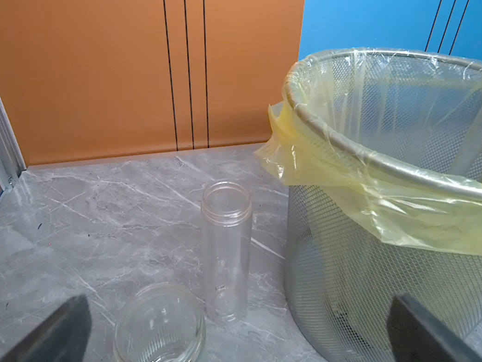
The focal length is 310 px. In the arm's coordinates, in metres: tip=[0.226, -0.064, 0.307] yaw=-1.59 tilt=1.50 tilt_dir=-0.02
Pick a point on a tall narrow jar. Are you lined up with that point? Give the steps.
Tall narrow jar: pixel (225, 252)
Going straight down, the gripper lands: below the image
Error right in the image ≈ -0.010 m
Error up in the image ≈ 0.169 m
Image right, in the arm's axes = (cos(yaw), sin(yaw)) = (cos(-1.59), sin(-1.59)) = (-0.019, -1.000)
Image up, in the arm's axes = (-sin(yaw), cos(yaw)) = (1.000, -0.019)
Move = error right × image right + error up × image up = -0.010 × (-0.019, -1.000) + 0.169 × (1.000, -0.019) = (0.169, 0.007) m
Goal = tip + move = (0.226, -0.064) + (0.169, 0.007) = (0.395, -0.057) m
Distance to move = √(0.169² + 0.007²) = 0.169 m
Lined up (within 0.02 m)? 0.169 ≥ 0.02, so no
